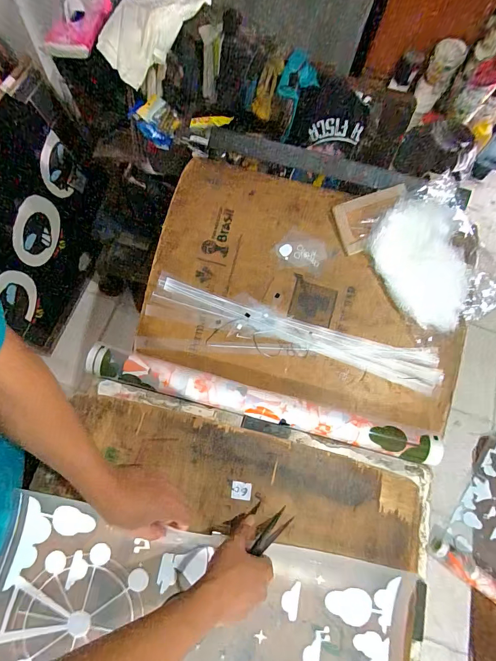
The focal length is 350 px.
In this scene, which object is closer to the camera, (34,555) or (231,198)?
(34,555)

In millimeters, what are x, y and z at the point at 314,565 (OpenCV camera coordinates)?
(94, 337, 483)

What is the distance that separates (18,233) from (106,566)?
1.166 metres

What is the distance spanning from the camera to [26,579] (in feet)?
1.502

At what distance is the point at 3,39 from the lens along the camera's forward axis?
1039 mm

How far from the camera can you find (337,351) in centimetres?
63.8

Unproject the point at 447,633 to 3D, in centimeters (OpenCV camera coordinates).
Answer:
(66.1, 100.9, 112.3)

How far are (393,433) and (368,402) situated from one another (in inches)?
2.72

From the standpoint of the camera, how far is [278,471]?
545mm

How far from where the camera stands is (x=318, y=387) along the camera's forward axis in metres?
0.630

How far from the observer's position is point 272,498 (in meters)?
0.531

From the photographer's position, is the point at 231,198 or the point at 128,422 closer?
the point at 128,422

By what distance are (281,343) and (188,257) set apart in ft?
0.768

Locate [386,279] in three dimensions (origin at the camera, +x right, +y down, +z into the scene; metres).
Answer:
(0.248, -0.089, 0.656)

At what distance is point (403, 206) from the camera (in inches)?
26.14

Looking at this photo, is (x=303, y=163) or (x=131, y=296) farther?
(x=131, y=296)

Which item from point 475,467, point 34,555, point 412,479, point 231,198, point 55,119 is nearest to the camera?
point 34,555

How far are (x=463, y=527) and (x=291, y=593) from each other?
1106 mm

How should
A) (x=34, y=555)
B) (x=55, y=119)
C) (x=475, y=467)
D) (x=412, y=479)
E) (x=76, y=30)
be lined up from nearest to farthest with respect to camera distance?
(x=34, y=555), (x=412, y=479), (x=76, y=30), (x=55, y=119), (x=475, y=467)

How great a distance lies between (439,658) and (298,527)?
3.683ft

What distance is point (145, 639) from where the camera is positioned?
0.288 m

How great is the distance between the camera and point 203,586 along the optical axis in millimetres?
355

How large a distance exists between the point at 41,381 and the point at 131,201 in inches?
40.57
